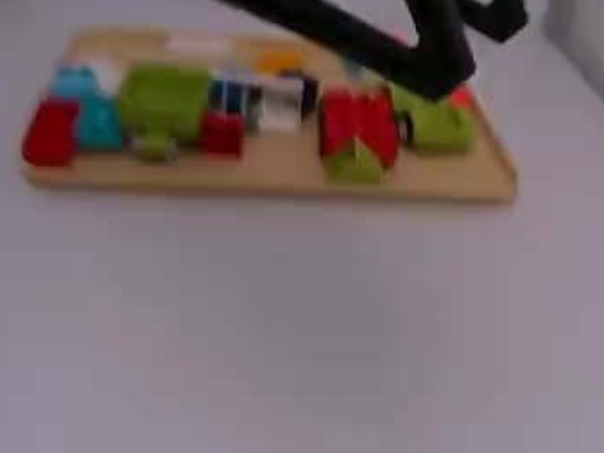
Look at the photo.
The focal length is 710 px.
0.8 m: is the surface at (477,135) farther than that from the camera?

No.

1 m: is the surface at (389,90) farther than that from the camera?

No.

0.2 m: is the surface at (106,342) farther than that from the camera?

Yes.

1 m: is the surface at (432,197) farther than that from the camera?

No.

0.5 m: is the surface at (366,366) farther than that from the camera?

No.

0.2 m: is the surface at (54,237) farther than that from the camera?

Yes.

